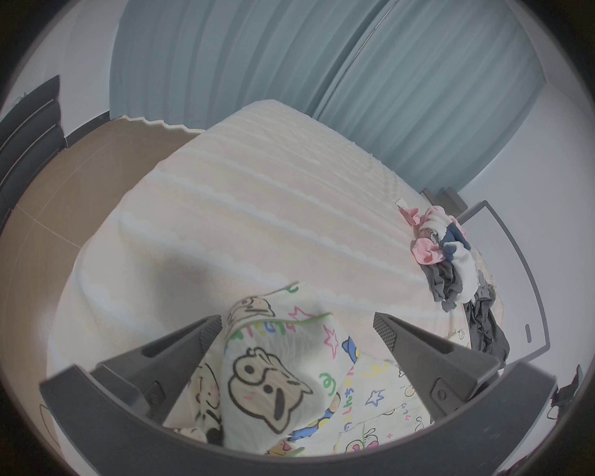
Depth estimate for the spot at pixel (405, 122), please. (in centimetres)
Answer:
About 86.6 cm
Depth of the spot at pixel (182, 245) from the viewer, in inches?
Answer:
About 5.2 in
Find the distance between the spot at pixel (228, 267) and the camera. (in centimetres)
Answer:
About 14.2 cm
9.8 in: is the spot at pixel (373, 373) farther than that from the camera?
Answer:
Nope
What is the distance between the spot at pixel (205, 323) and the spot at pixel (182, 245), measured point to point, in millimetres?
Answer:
About 91 mm
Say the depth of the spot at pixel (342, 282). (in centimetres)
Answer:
About 19.2 cm
